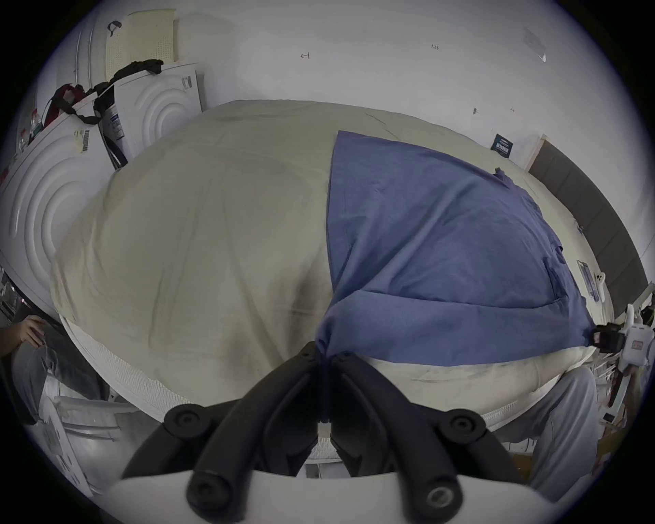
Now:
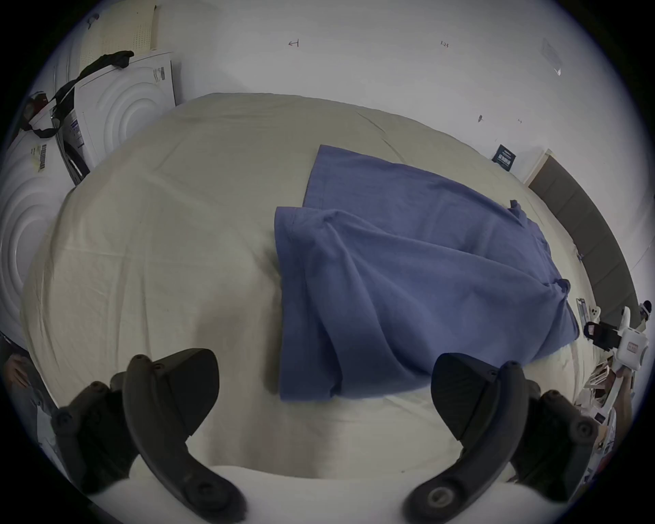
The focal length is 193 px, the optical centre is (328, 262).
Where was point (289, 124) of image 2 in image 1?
[313, 120]
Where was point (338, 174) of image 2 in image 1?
[354, 147]
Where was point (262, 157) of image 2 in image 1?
[299, 138]
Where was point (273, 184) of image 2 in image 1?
[311, 150]
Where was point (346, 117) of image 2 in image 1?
[355, 115]
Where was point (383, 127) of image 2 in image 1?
[386, 121]
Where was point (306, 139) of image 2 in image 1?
[328, 128]
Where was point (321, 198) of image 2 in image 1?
[344, 157]
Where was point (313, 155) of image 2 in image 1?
[334, 137]
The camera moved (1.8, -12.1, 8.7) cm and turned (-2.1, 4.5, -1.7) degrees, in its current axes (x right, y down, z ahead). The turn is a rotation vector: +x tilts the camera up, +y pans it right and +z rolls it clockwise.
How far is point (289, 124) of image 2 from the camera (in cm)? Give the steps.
In image 1: (313, 120)
Lens distortion: too large to triangulate
Estimated depth ≈ 34.5 cm
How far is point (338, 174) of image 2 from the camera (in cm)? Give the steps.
In image 1: (354, 147)
Lens distortion: too large to triangulate
Estimated depth ≈ 25.0 cm
